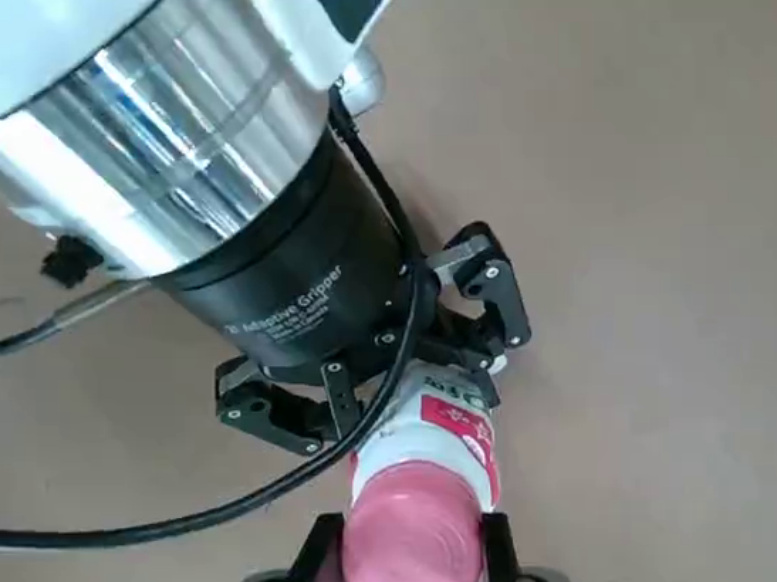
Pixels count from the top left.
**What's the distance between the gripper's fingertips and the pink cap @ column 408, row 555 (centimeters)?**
1.0 centimetres

